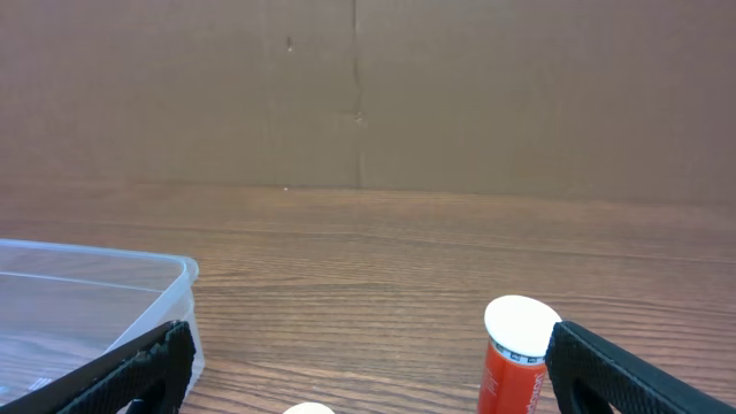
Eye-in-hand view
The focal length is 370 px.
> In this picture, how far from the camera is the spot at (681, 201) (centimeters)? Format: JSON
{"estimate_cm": 57.5}
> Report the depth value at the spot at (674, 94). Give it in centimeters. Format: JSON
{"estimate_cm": 51.1}
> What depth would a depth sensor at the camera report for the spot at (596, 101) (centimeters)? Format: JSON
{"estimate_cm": 52.9}
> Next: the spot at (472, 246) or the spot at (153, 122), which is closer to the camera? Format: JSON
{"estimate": "spot at (472, 246)"}
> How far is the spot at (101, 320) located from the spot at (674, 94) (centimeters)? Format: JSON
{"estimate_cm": 73.4}
